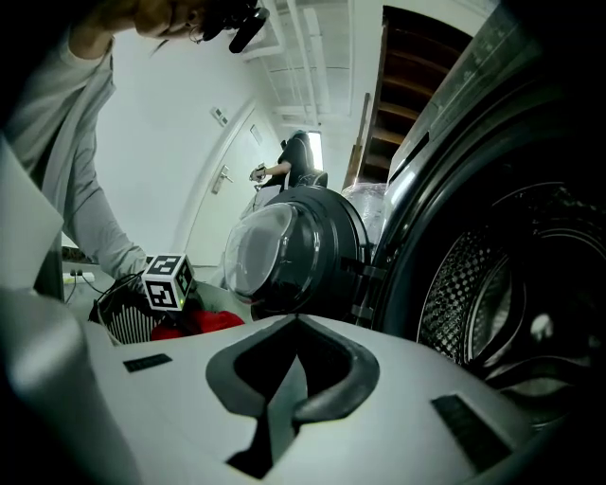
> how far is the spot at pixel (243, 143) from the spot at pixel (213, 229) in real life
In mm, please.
1081
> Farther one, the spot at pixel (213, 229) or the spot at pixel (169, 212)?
spot at pixel (213, 229)
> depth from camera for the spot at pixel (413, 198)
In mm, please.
203
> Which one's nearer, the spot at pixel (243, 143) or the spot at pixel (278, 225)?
spot at pixel (278, 225)
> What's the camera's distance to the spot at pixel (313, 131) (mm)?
1802
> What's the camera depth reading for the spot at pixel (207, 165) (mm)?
1129
